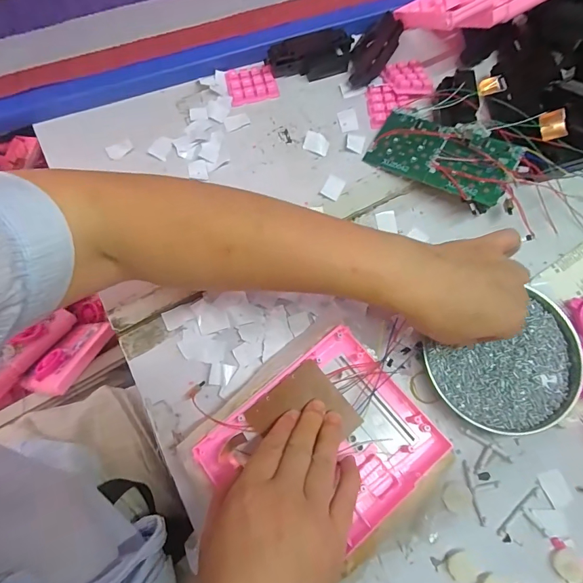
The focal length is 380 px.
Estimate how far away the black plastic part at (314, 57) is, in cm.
45.9
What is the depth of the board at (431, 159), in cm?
40.0
